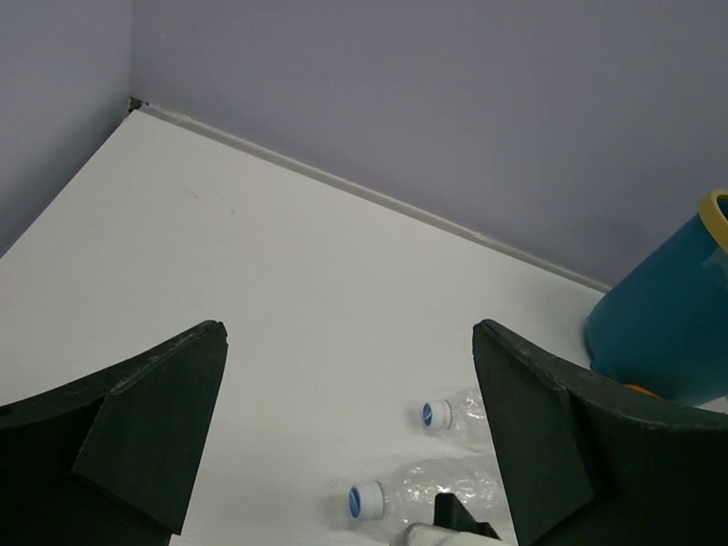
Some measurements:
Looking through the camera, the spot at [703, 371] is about 581 millimeters away.
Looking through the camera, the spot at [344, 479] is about 426 millimeters away.
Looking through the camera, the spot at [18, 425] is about 65 millimeters away.
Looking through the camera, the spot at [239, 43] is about 618 millimeters away.
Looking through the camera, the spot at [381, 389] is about 508 millimeters away.
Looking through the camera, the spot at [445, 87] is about 647 millimeters away.
